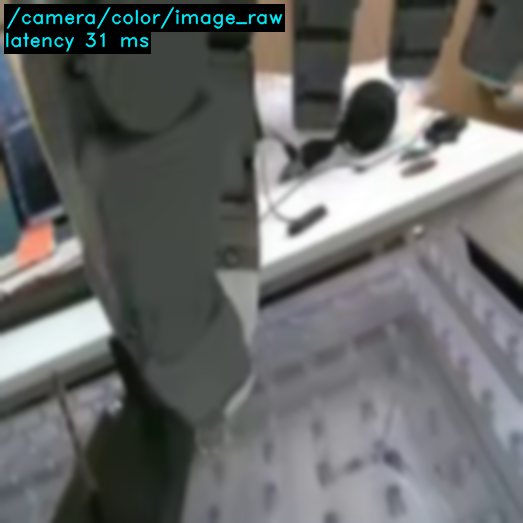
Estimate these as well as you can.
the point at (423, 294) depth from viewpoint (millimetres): 288
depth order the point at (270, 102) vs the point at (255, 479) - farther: point at (270, 102)
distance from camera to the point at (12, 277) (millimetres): 1289
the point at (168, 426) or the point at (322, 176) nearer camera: point at (168, 426)
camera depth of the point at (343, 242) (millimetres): 633
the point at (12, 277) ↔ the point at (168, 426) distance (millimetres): 1180
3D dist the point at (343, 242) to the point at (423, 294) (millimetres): 347
